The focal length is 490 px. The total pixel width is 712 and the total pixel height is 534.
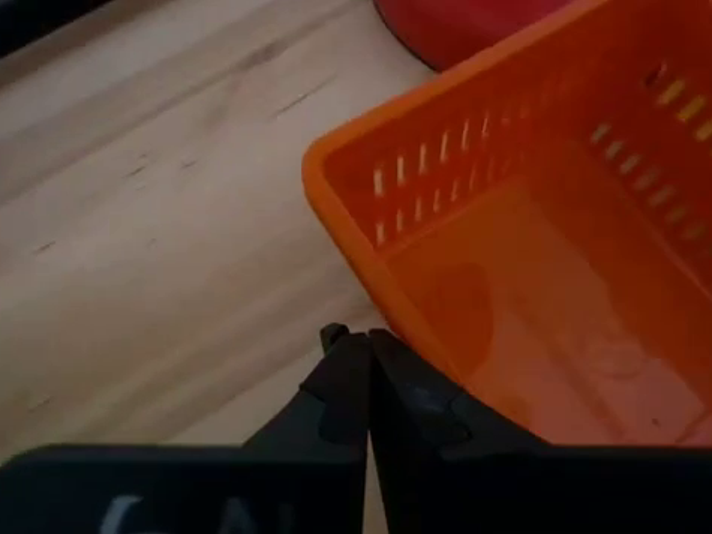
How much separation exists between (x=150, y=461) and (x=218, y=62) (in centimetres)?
19.7

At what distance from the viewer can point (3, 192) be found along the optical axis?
18.3 centimetres

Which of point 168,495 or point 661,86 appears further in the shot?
point 661,86

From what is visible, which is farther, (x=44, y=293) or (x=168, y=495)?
(x=44, y=293)

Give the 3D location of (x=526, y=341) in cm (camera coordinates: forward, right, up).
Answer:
(16.3, 5.6, -2.5)

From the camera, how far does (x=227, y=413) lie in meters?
0.159

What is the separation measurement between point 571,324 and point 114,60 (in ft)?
0.678

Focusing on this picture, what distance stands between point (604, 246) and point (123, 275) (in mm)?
172

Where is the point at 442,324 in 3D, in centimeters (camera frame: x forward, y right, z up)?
(16.5, 2.9, -1.9)

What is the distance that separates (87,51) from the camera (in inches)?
7.92

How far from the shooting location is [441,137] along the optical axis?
0.135 metres

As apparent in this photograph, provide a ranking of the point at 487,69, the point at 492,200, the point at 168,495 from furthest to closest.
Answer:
the point at 492,200
the point at 487,69
the point at 168,495

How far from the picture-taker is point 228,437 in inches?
6.17

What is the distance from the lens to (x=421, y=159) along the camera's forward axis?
5.43 inches

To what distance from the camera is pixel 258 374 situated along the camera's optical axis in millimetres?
162

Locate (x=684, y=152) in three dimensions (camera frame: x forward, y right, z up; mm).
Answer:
(156, 102, 36)

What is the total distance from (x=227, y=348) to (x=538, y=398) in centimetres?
10.4

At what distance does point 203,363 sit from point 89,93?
0.408 feet

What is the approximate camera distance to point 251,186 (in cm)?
18.2

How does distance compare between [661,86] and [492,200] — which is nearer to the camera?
[661,86]

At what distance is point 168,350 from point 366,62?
13.5cm

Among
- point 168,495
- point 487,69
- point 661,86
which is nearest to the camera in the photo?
point 168,495

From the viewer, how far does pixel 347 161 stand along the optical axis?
0.118m
